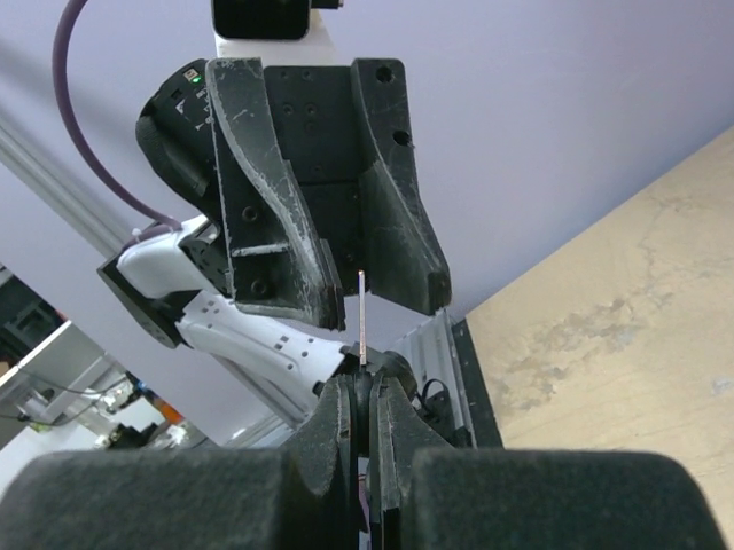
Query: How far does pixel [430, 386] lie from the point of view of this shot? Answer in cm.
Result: about 63.1 centimeters
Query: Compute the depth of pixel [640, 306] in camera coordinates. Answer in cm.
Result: about 48.4 centimeters
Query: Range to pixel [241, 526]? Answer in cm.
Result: about 3.1 centimeters
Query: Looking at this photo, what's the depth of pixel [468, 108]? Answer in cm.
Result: about 64.1 centimeters
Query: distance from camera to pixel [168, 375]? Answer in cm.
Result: about 101.8 centimeters
